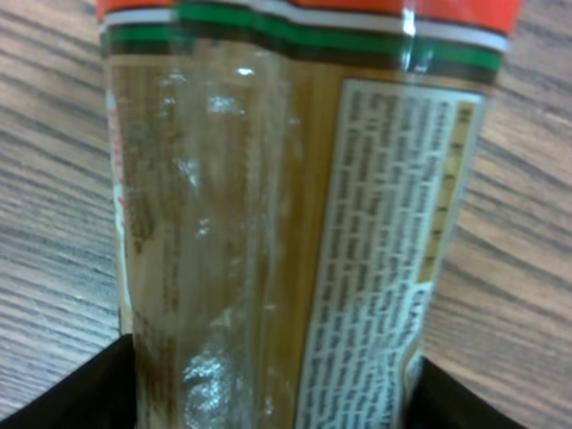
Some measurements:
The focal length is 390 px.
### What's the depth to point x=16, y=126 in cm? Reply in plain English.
I'd say 9 centimeters.

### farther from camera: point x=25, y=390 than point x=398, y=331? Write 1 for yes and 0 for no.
1

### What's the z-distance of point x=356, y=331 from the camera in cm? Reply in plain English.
7 centimeters.

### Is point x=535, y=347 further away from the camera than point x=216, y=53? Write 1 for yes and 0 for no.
1

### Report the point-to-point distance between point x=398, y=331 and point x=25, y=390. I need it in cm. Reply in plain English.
I'd say 11 centimeters.

